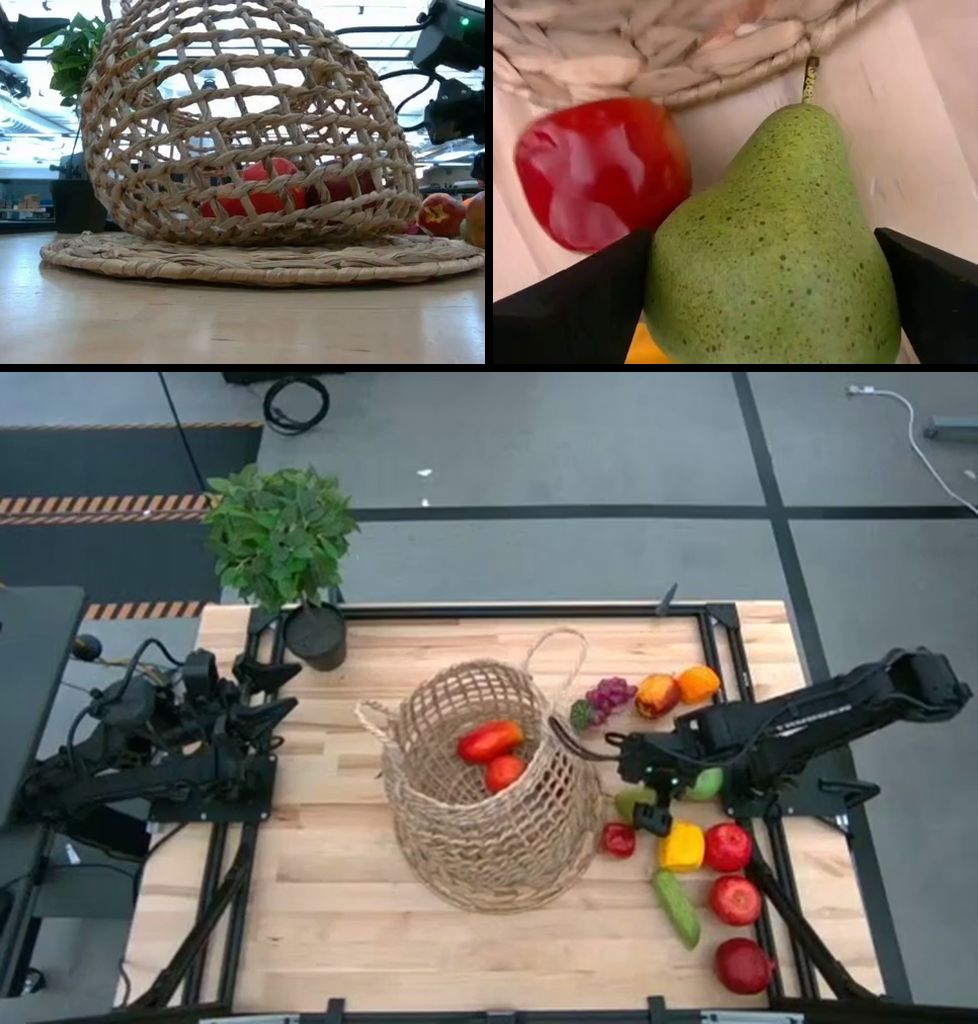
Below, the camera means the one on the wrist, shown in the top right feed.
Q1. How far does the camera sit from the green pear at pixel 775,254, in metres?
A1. about 0.074m

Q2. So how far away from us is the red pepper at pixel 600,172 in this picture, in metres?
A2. about 0.113m

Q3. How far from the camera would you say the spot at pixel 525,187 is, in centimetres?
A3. about 12.0cm

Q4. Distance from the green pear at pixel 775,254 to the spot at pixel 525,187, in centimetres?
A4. about 9.9cm

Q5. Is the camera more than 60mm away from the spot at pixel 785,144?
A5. yes

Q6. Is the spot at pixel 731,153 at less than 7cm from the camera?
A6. no

